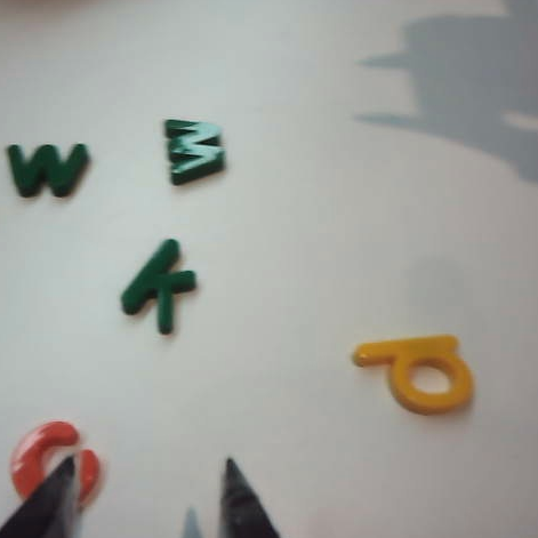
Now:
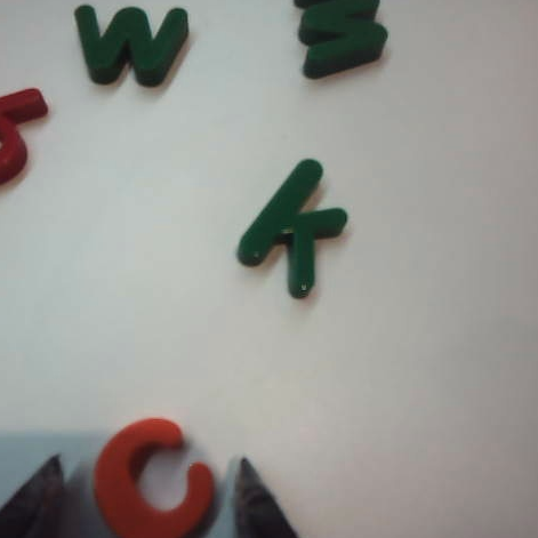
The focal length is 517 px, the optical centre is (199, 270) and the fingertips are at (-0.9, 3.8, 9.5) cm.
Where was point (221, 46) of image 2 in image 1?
[112, 167]
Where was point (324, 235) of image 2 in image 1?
[181, 290]
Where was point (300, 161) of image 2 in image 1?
[164, 240]
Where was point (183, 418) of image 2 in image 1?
[76, 420]
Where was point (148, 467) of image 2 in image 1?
[49, 454]
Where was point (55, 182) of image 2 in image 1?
out of view
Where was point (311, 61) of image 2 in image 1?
[174, 174]
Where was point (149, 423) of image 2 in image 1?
[51, 424]
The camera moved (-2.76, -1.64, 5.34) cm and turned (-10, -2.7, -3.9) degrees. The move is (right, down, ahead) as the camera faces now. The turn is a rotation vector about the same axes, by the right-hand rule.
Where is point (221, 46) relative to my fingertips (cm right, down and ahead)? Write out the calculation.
In image 1: (112, 167)
Lens distortion: small
With the camera's turn undone = (112, 167) rotated by (10, 2.7, 3.9) degrees = (144, 65)
Disparity in x = 144 − 221 = -77 px
Pixels from centre = 144 − 199 = -55 px
Depth = (focal length × move right − pixels from centre × move ahead) / disparity = (517 × (-2.76) − (-55) × 5.34) / (-77) = (-1426.92 − (-293.7)) / (-77) = -1133.22 / (-77) = 14.7 cm
Right of the camera = (x − centre x) × depth / focal length = (221 − 199) × 14.7 / 517 = 0.6 cm
Down from the camera = (y − centre y) × depth / focal length = (46 − 270) × 14.7 / 517 = -6.4 cm
From the fingertips = (right, down, depth) − fingertips = (0.6, -6.4, 14.7) − (-0.9, 3.8, 9.5) = (1.5, -10.2, 5.2) cm
Would the fingertips close on that exact spot? no
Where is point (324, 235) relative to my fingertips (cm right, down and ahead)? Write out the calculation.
In image 1: (181, 290)
Lens distortion: small
With the camera's turn undone = (181, 290) rotated by (10, 2.7, 3.9) degrees = (207, 199)
Disparity in x = 207 − 324 = -117 px
Pixels from centre = 207 − 199 = 8 px
Depth = (focal length × move right − pixels from centre × move ahead) / disparity = (517 × (-2.76) − 8 × 5.34) / (-117) = (-1426.92 − 42.72) / (-117) = -1469.64 / (-117) = 12.6 cm
Right of the camera = (x − centre x) × depth / focal length = (324 − 199) × 12.6 / 517 = 3.0 cm
Down from the camera = (y − centre y) × depth / focal length = (235 − 270) × 12.6 / 517 = -0.9 cm
From the fingertips = (right, down, depth) − fingertips = (3.0, -0.9, 12.6) − (-0.9, 3.8, 9.5) = (3.9, -4.7, 3.1) cm
Would the fingertips close on that exact spot? no
